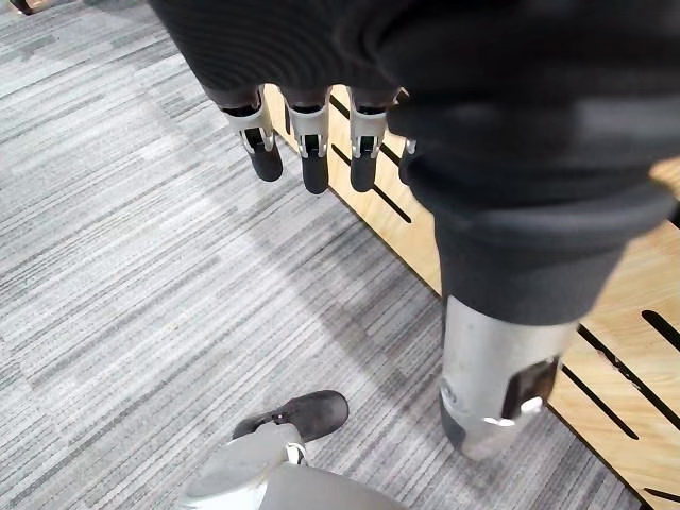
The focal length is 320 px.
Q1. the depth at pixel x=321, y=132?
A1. 0.160 m

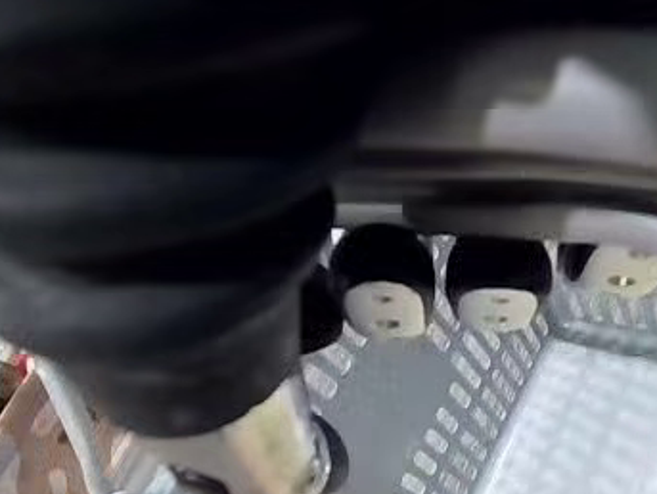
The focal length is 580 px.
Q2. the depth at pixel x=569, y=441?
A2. 0.313 m

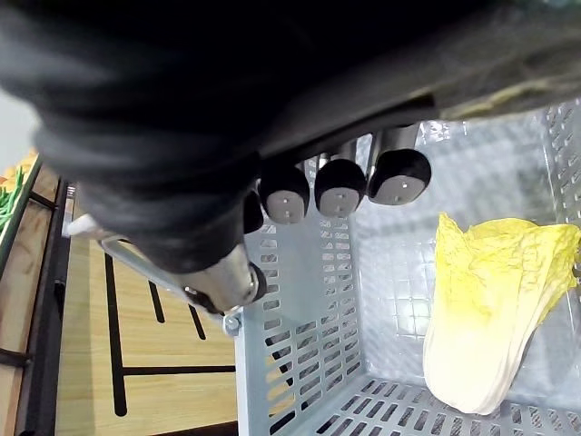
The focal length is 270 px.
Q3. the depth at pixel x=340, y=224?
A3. 0.329 m

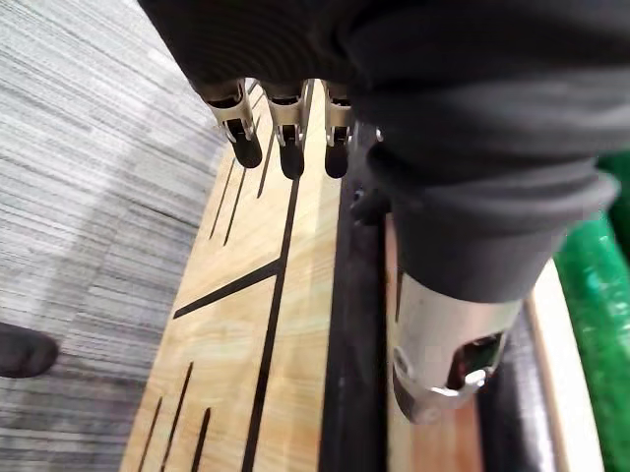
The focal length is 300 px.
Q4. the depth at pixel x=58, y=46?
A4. 0.683 m

